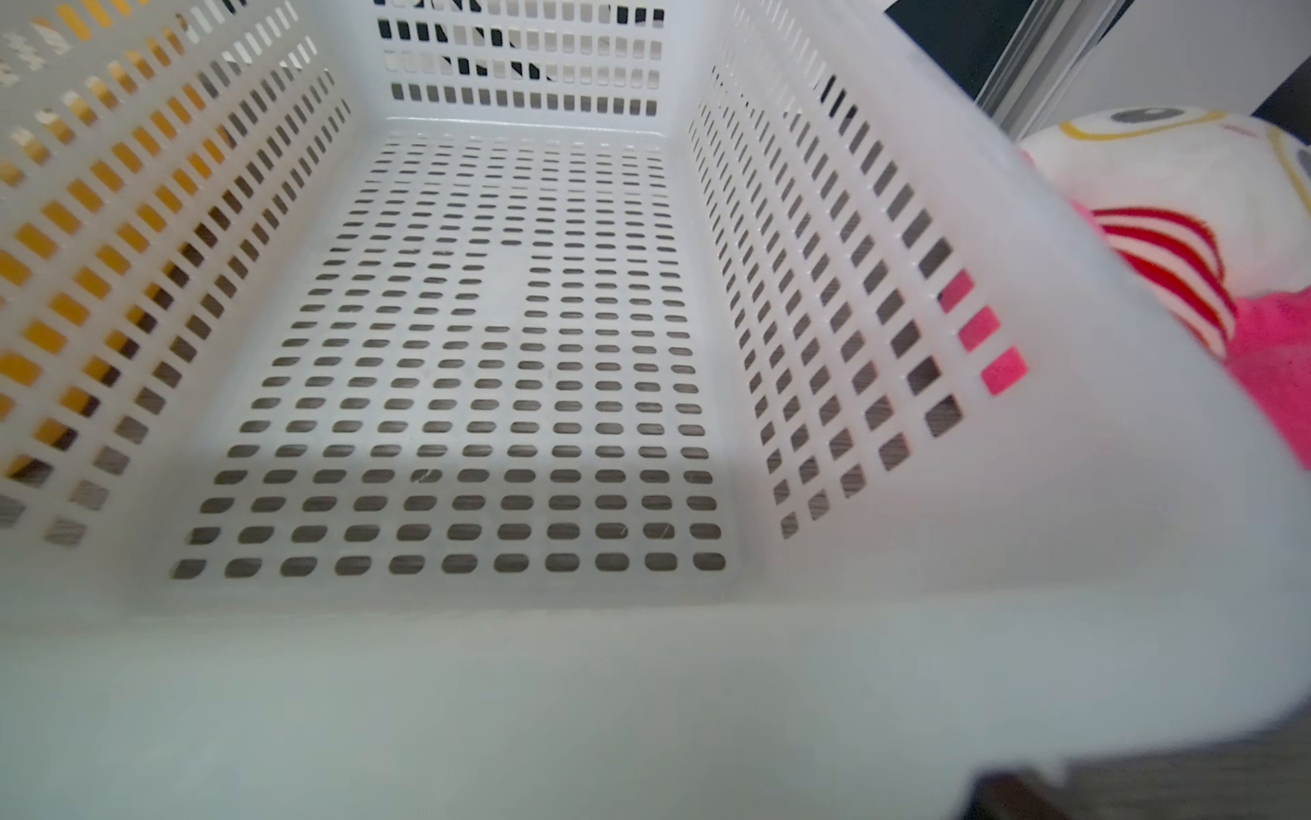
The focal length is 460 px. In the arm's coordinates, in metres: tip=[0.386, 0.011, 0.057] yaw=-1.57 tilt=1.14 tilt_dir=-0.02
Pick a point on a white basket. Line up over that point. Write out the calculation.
White basket: at (553, 473)
Spot straight below the gripper: (626, 710)
Error right in the image ≈ -0.027 m
Error up in the image ≈ 0.067 m
Image right, in the arm's axes = (cos(yaw), sin(yaw)) = (cos(-1.57), sin(-1.57)) = (0.001, -1.000)
Image up, in the arm's axes = (-sin(yaw), cos(yaw)) = (1.000, 0.001)
Move = error right * image right + error up * image up = -0.027 * (0.001, -1.000) + 0.067 * (1.000, 0.001) = (0.067, 0.027) m
New position = tip + move = (0.386, 0.011) + (0.067, 0.027) = (0.453, 0.038) m
Distance to move = sqrt(0.067^2 + 0.027^2) = 0.072 m
Lined up to begin with (within 0.02 m)? 0.072 >= 0.02, so no
